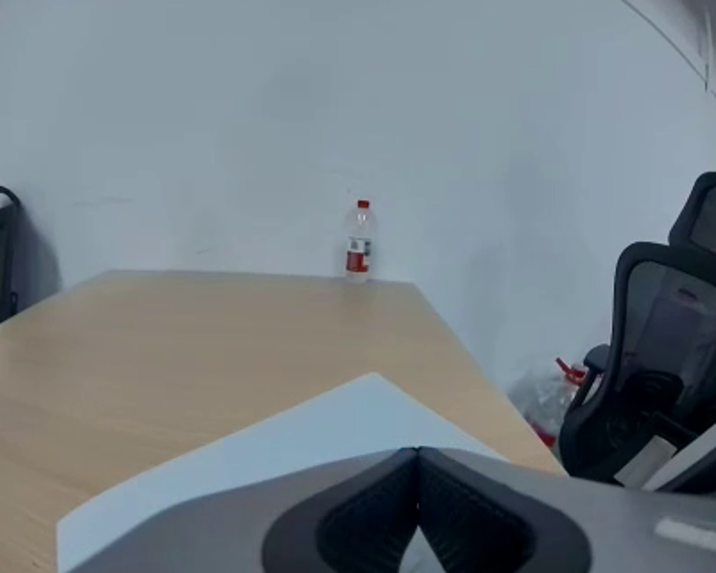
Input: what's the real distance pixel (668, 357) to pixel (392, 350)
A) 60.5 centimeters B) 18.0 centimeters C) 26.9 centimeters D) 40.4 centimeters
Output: A
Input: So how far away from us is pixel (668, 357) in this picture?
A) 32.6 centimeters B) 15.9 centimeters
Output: A
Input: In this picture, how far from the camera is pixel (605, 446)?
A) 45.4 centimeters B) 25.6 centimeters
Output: A
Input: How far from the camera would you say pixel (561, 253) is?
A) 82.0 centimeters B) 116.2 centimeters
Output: A
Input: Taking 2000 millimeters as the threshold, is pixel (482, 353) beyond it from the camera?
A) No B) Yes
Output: A
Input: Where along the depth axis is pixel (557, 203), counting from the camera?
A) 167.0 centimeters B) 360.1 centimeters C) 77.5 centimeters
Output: C
